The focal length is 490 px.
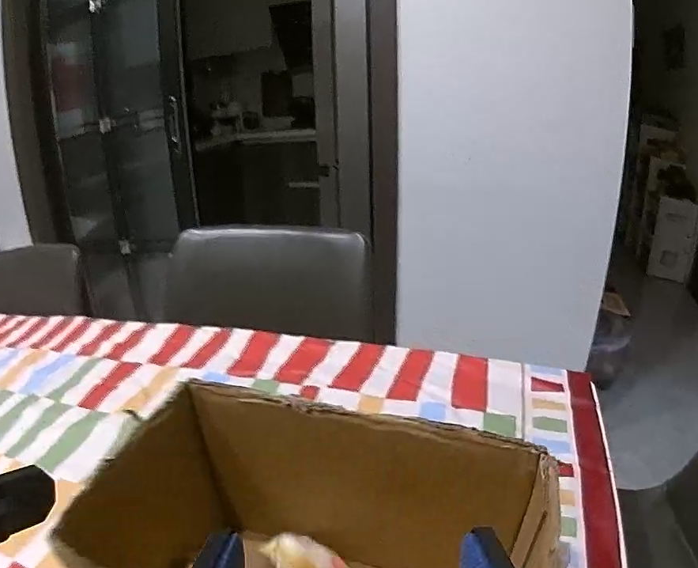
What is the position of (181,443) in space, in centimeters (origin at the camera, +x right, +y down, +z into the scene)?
(-11.1, 10.0, 29.3)

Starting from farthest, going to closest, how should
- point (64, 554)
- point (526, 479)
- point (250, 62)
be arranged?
point (250, 62) → point (526, 479) → point (64, 554)

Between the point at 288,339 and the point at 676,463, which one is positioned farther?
the point at 676,463

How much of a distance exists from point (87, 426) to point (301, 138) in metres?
3.106

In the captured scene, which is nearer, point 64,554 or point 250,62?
point 64,554

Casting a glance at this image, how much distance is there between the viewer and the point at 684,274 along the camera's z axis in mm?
2883

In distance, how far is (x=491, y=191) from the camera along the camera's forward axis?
1.255 m

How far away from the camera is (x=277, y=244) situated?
79.5cm

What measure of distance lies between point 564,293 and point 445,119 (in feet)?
1.892

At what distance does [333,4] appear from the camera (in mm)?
1406

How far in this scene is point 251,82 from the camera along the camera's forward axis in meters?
3.653

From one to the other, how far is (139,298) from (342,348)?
1573mm

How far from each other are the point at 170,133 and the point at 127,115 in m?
0.240

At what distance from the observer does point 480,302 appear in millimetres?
1384

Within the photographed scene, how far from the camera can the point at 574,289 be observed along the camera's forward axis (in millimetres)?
1283

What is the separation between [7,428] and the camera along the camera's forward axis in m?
0.495

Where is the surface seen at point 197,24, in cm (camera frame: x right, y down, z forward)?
(-117.4, -216.6, 340.8)
